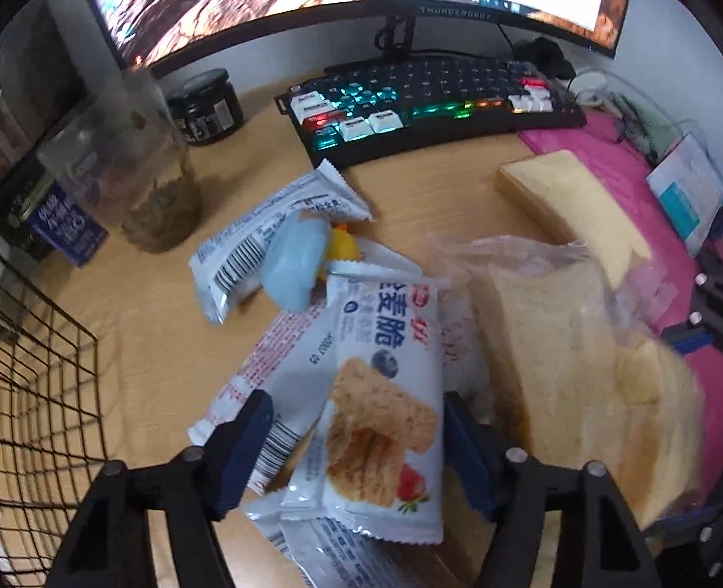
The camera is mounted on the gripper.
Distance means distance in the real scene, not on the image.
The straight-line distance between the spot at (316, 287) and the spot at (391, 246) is 5.4 centimetres.
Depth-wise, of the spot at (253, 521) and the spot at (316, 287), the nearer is the spot at (253, 521).
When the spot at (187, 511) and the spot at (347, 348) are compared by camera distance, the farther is the spot at (347, 348).
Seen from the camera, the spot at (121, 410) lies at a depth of 13.3 centimetres.
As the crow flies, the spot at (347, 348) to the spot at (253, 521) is 9.0 centimetres.
